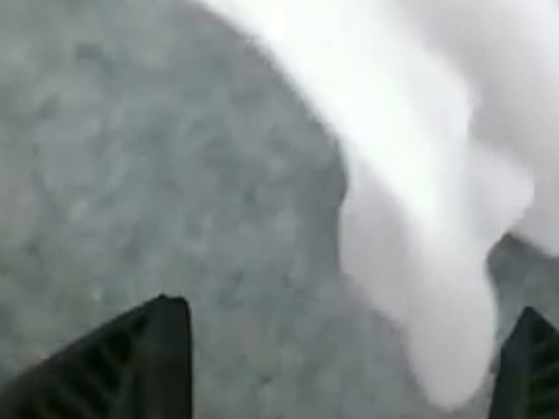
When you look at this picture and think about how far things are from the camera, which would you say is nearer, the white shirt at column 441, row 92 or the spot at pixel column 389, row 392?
the white shirt at column 441, row 92

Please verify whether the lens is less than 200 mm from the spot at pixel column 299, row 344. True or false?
true

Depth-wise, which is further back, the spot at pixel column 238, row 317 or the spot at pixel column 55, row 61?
the spot at pixel column 238, row 317

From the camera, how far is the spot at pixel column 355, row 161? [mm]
around 129 mm

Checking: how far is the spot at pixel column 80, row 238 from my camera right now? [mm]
around 149 mm

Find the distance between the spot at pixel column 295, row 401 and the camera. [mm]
around 162 mm

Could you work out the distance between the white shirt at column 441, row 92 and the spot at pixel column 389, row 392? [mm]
around 57 mm

